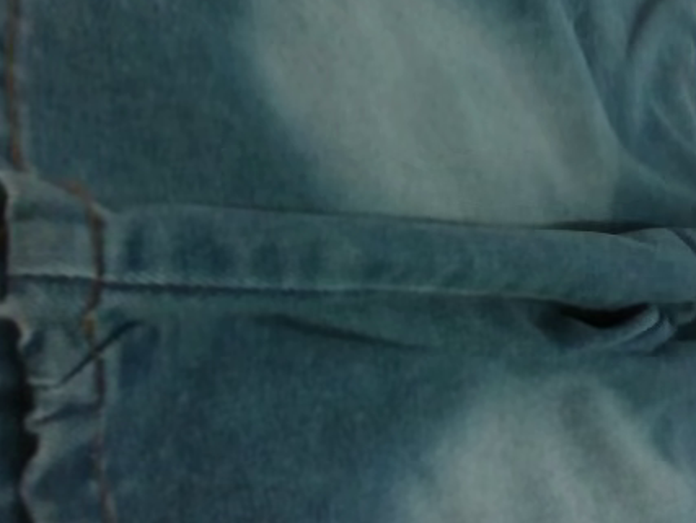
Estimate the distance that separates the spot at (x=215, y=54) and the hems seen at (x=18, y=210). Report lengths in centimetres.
9 cm
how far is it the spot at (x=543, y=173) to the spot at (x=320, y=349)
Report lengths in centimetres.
14 cm
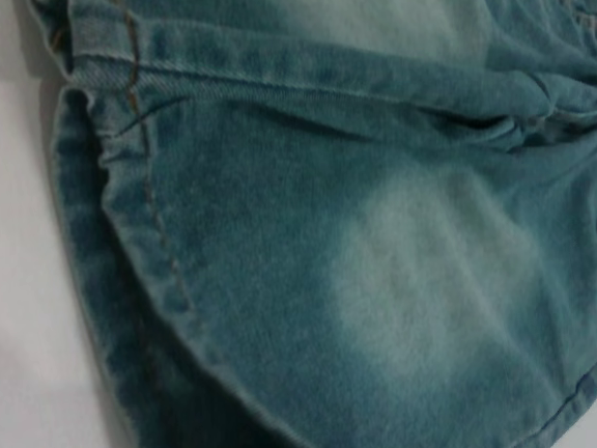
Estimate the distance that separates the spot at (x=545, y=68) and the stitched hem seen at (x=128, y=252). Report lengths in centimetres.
33 cm
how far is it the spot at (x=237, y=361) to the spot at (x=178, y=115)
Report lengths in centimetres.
8 cm
